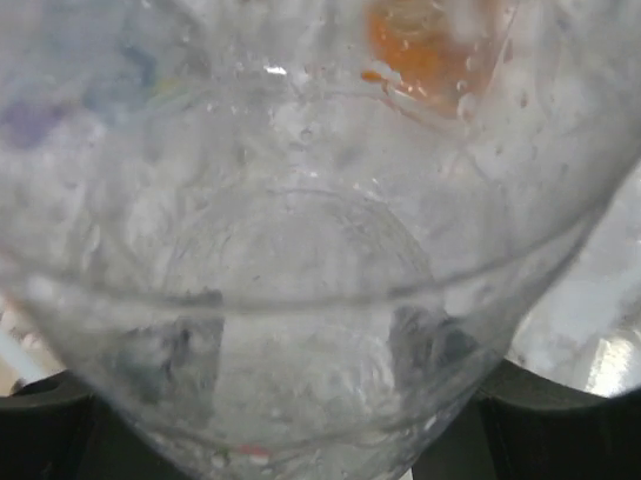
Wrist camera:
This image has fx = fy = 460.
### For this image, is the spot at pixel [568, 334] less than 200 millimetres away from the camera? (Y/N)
N

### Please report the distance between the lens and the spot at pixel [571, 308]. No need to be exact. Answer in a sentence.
In this image, the depth of the spot at pixel [571, 308] is roughly 251 millimetres.

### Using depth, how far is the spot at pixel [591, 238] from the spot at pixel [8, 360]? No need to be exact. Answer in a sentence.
The actual distance between the spot at pixel [591, 238] and the spot at pixel [8, 360] is close to 332 millimetres.

